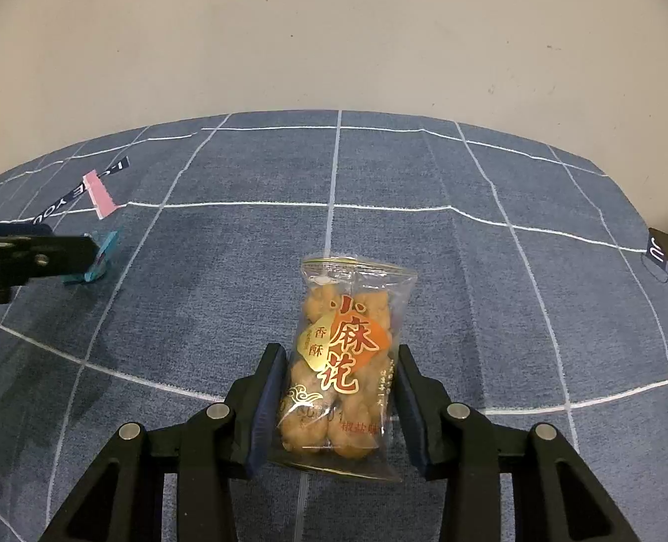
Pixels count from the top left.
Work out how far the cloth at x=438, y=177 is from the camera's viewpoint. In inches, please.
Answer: around 8.4 inches
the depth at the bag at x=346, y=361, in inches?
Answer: around 4.1 inches
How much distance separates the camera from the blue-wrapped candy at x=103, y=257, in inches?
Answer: around 5.6 inches
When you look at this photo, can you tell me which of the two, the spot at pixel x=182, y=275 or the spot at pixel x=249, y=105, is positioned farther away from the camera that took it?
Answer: the spot at pixel x=249, y=105
